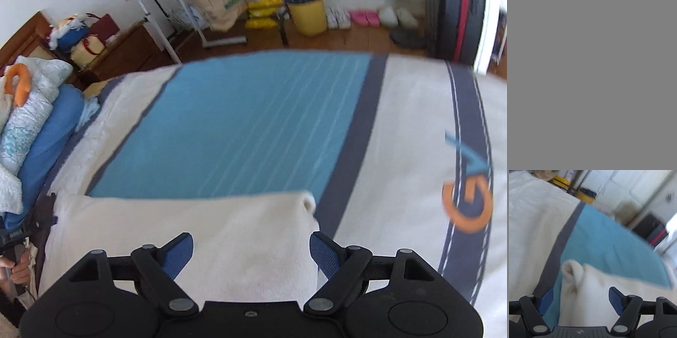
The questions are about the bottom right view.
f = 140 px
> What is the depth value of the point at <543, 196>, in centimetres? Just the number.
38.4
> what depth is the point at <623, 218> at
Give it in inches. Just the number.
80.1
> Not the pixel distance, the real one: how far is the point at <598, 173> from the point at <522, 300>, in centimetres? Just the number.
179.8
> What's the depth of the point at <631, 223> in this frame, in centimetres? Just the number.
209.6
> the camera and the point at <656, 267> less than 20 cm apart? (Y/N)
N
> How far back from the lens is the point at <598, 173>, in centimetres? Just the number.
153.3
